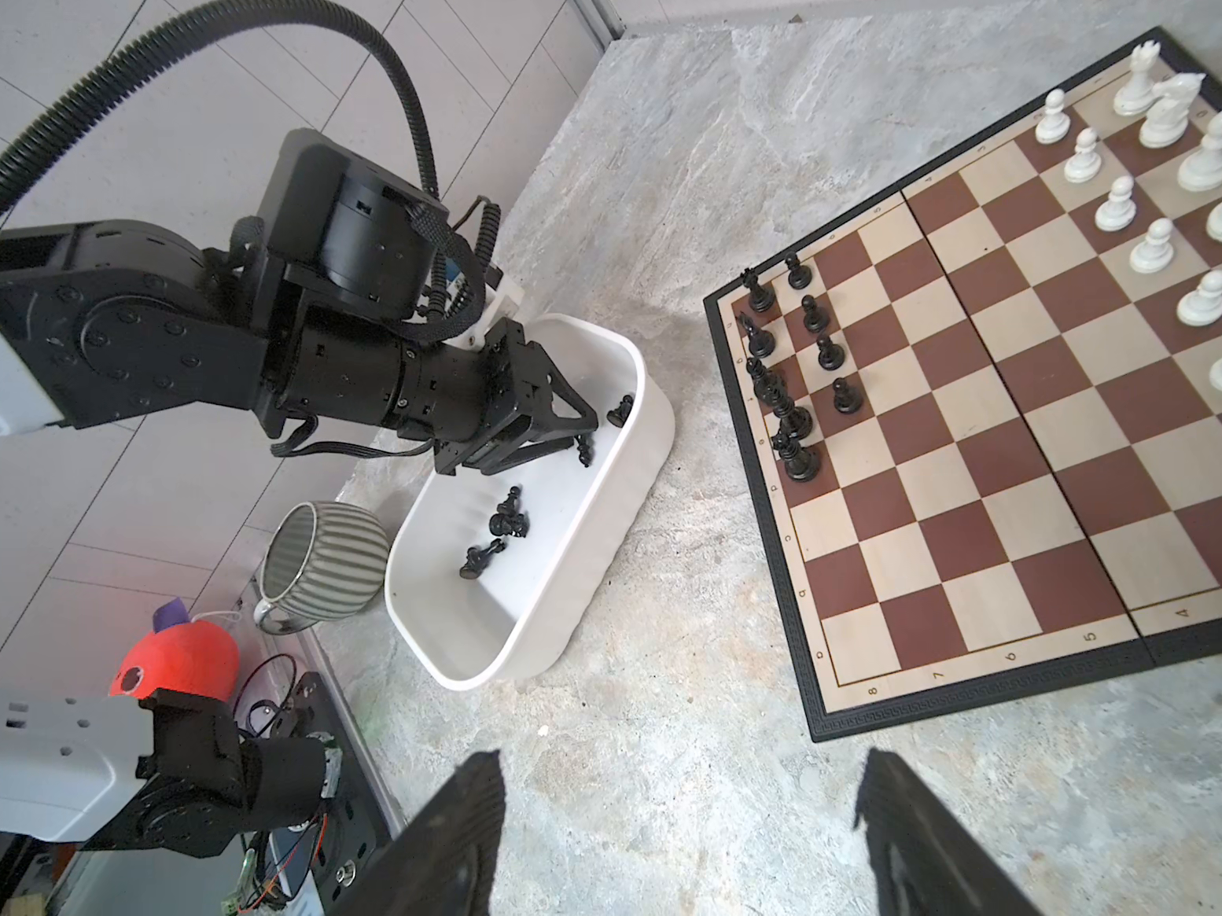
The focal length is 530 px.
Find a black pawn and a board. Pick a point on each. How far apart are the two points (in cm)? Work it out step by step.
Black pawn: at (829, 354), depth ≈ 32.3 cm
Board: at (1060, 517), depth ≈ 24.4 cm
Offset in the image plane ≈ 12.2 cm
Depth offset = 32.3 - 24.4 = 7.9 cm
Total distance = sqrt(offset in the image plane^2 + depth offset^2) = sqrt(12.2^2 + 7.9^2) = 14.5 cm
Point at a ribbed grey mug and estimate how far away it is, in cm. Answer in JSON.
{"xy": [321, 576], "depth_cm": 46.2}
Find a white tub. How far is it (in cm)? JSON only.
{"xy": [483, 629], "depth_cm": 41.7}
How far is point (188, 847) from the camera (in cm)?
35.6
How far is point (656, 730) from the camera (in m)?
0.329
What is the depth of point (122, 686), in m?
0.504
